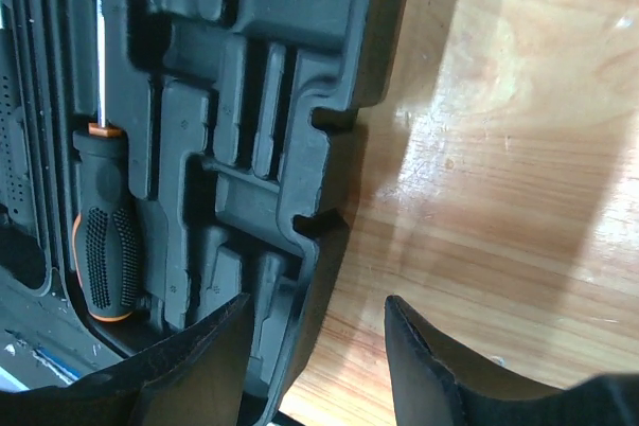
Does the right side of the frame lie nearer to the screwdriver @ [107, 232] than the left side does? Answer: no
Seen from the camera, to align the gripper with the screwdriver @ [107, 232], should I move the screwdriver @ [107, 232] left or right? Answer: right
